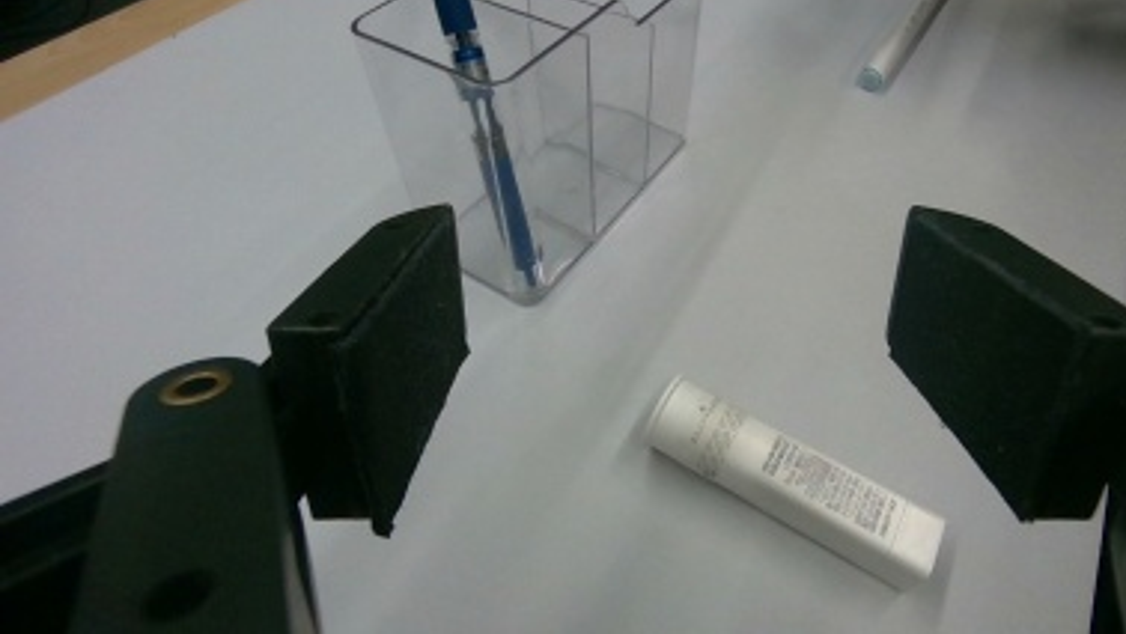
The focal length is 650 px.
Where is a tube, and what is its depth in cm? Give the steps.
Position in the image: (799, 480)
Endpoints: (654, 410), (937, 563)
Size in the image = sqrt((937 - 654)^2 + (563 - 410)^2) = 322 px
Physical size ≈ 8.9 cm
Depth = focal length * physical size / size in the image = 650 * 8.9 / 322 = 18.0 cm
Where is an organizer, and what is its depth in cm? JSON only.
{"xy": [597, 99], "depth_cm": 22.3}
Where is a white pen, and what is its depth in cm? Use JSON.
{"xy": [907, 34], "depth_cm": 36.7}
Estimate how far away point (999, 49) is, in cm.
37.8
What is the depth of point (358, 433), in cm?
7.5
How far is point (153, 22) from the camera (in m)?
0.420
